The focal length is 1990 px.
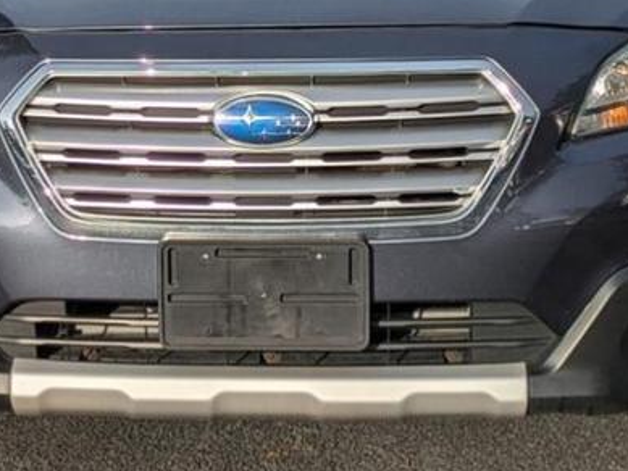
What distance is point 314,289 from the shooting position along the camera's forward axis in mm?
3620

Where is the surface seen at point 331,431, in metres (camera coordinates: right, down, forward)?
(0.04, 0.45, 4.57)

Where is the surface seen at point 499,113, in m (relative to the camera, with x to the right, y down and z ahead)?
(0.34, -0.22, 3.66)

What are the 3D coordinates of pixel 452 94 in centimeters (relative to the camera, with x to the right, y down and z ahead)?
(26, -26, 365)

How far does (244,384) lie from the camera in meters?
3.65

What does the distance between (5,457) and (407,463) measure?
884 mm

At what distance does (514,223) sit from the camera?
3.63m

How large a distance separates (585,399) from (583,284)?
23 cm

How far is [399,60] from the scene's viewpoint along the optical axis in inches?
143

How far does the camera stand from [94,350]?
3739 millimetres

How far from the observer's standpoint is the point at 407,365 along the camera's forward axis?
12.1 feet

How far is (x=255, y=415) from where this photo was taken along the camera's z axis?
12.2 ft

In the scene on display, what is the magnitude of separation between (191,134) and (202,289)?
0.29m

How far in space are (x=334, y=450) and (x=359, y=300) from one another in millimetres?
905

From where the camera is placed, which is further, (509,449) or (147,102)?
(509,449)

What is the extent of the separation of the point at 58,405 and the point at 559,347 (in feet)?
3.08

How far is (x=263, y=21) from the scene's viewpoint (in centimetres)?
372

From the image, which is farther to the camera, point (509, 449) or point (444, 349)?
point (509, 449)

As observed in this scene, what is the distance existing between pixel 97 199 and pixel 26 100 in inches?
9.0

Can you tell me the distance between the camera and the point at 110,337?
12.2 ft

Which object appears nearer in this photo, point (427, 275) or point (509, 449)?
point (427, 275)
